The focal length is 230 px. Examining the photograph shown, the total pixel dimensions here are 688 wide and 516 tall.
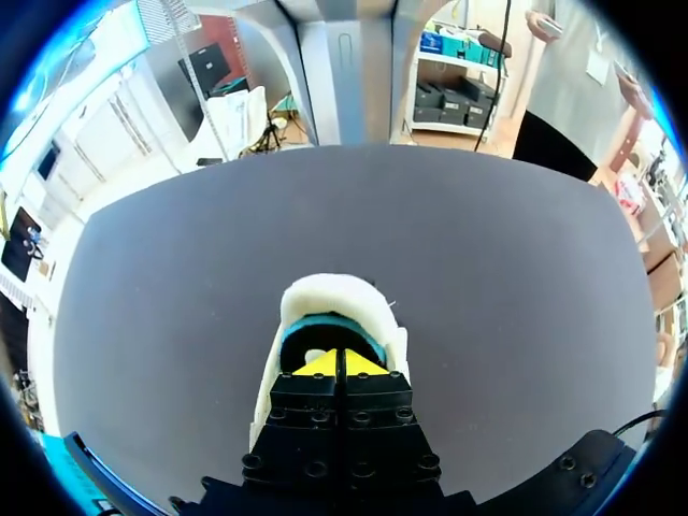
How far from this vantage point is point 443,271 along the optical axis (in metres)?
0.212

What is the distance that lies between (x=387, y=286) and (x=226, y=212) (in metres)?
0.230

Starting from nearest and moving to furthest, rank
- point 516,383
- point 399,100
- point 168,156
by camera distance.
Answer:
1. point 516,383
2. point 399,100
3. point 168,156

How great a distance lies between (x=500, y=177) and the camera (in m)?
0.269

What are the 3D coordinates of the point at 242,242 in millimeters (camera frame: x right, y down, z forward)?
(-117, -25, 250)

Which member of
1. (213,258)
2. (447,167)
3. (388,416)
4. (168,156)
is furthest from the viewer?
(168,156)

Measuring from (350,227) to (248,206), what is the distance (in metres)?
0.140

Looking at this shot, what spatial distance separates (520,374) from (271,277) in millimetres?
276

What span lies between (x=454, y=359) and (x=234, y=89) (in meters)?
2.110

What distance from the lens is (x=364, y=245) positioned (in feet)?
0.764

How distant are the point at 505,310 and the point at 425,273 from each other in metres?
0.097

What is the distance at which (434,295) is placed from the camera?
7.92 inches

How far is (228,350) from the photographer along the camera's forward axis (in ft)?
0.629

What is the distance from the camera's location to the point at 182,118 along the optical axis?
3.630 ft

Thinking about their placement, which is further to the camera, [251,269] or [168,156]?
[168,156]

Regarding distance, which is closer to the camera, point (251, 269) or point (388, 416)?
point (388, 416)

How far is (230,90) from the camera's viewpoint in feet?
4.136

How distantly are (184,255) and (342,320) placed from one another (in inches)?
10.48

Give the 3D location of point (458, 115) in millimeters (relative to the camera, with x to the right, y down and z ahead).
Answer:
(905, -1148, 1321)

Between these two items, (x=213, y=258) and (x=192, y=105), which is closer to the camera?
(x=213, y=258)

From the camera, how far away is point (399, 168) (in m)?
0.285

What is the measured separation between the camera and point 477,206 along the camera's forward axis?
0.806 ft

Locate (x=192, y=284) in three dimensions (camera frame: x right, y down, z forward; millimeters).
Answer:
(-178, 25, 230)
